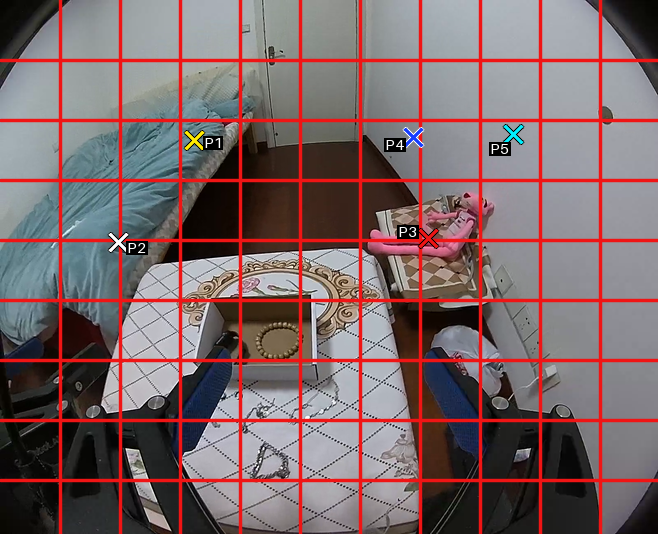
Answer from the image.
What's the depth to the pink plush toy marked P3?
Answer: 36.4 inches.
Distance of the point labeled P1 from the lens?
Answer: 35.1 inches.
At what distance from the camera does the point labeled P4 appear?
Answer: 49.0 inches.
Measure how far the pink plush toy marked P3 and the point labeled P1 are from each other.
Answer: 42.6 inches.
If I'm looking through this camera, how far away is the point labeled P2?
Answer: 18.3 inches.
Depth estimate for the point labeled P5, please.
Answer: 20.7 inches.
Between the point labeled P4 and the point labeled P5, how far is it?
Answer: 32.0 inches.
